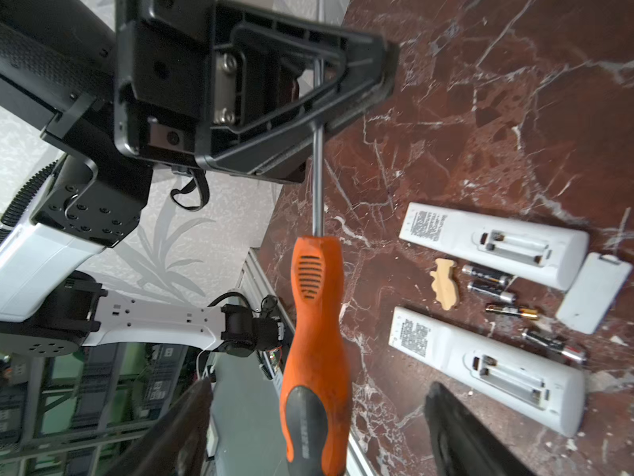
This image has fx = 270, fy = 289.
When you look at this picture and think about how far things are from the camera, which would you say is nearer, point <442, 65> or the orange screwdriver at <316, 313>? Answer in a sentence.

Of point <442, 65> and the orange screwdriver at <316, 313>, nearest the camera position is the orange screwdriver at <316, 313>.

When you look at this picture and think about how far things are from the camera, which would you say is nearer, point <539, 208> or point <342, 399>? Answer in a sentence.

Of point <539, 208> and point <342, 399>, nearest the camera position is point <342, 399>.

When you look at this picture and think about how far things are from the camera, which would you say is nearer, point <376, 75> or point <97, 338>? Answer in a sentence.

Of point <376, 75> and point <97, 338>, nearest the camera position is point <376, 75>.

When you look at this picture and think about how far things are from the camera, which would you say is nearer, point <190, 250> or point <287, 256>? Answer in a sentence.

Of point <190, 250> and point <287, 256>, nearest the camera position is point <287, 256>.

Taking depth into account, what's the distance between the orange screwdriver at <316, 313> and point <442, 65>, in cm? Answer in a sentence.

Measured point to point, the orange screwdriver at <316, 313> and point <442, 65> are 43 centimeters apart.

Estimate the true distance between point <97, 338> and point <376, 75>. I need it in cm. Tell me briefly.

Straight-line distance, point <97, 338> to point <376, 75>: 45 centimeters.

